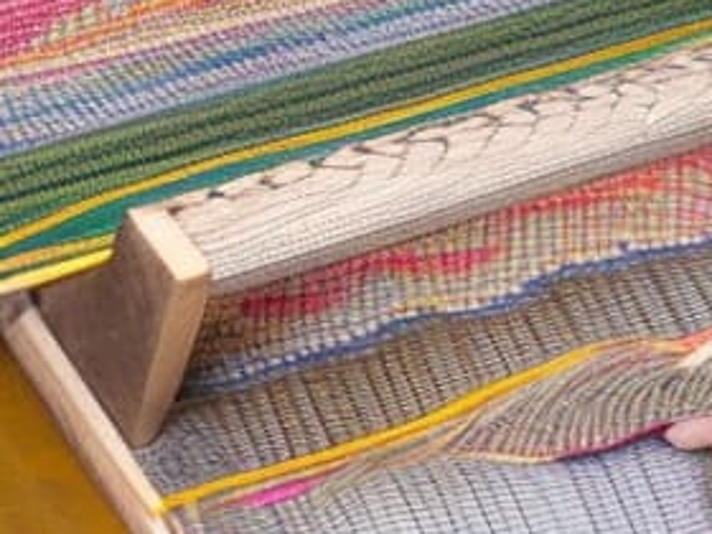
Input: What's your best estimate of how long the wooden plank at column 133, row 321 is, in m? Format: JSON
Output: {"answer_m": 0.12}
Input: The wooden plank at column 133, row 321 width, in m? Format: JSON
Output: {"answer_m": 0.08}
